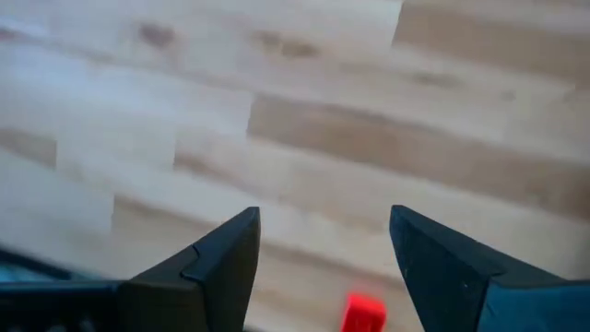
The distance between the camera and the spot at pixel (460, 70) comes out to 23 cm.
The real-world distance between the spot at pixel (460, 70) and the spot at pixel (106, 161) is approximately 33 cm.
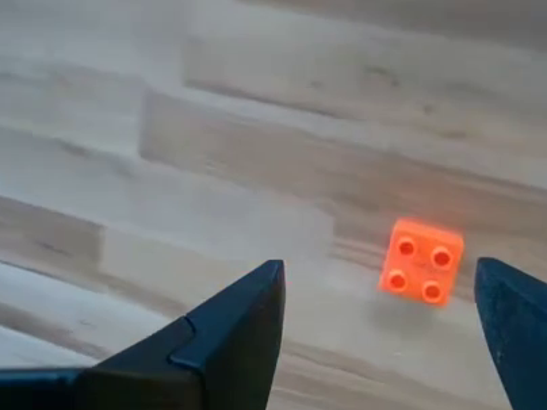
The distance between the camera and the spot at pixel (172, 245) comes out to 26 cm.
The real-world distance between the spot at pixel (146, 130) and the spot at pixel (488, 317) is approximately 21 cm.
